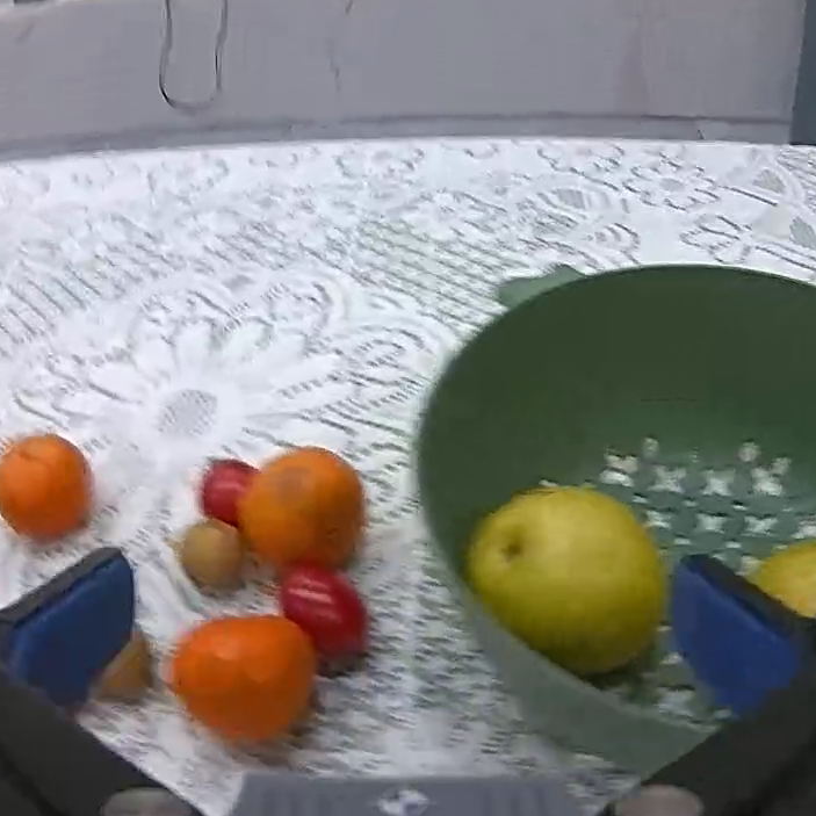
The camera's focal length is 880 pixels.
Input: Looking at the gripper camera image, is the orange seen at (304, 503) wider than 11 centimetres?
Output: No.
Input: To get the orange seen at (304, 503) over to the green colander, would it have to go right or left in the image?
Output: Right.
